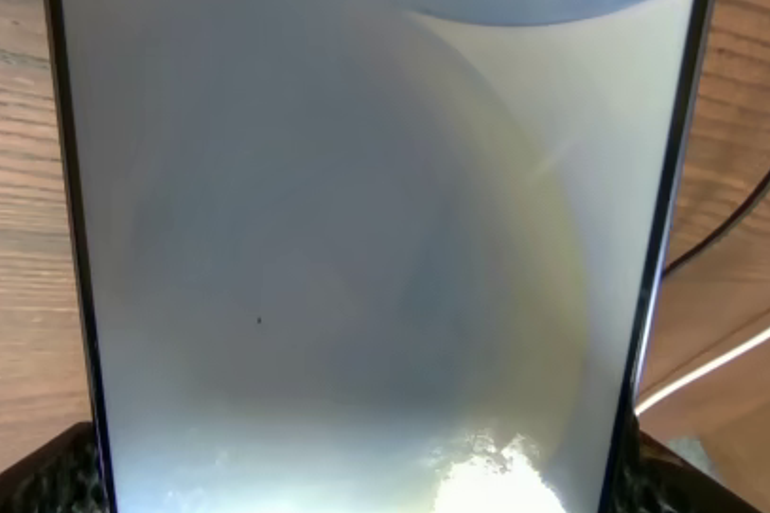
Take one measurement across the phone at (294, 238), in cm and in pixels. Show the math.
Actual size ≈ 7.3 cm
Endpoints: (78, 238), (666, 238)
Apparent size = 666 − 78 = 588 px
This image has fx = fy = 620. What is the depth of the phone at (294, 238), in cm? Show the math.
Distance = focal length × actual size ÷ apparent size = 620 × 7.3 ÷ 588 = 7.7 cm
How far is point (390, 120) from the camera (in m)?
0.070
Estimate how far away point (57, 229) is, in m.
0.182
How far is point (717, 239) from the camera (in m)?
0.289
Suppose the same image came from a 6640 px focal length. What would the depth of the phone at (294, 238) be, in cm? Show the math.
Distance = focal length × actual size ÷ apparent size = 6640 × 7.3 ÷ 588 = 82.4 cm
